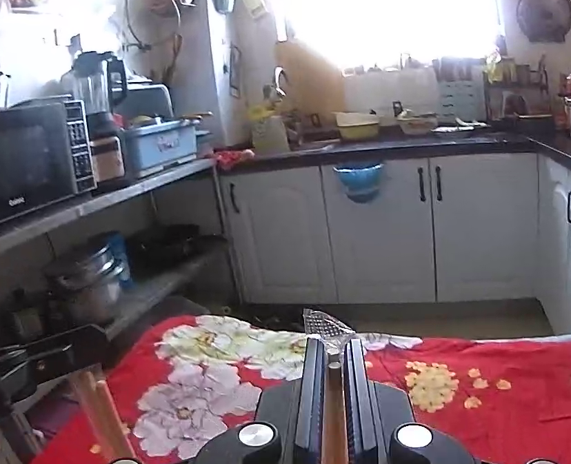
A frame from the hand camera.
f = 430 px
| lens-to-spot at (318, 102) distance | 2047 mm |
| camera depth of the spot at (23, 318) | 1044 mm |
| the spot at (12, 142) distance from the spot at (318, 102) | 1514 mm |
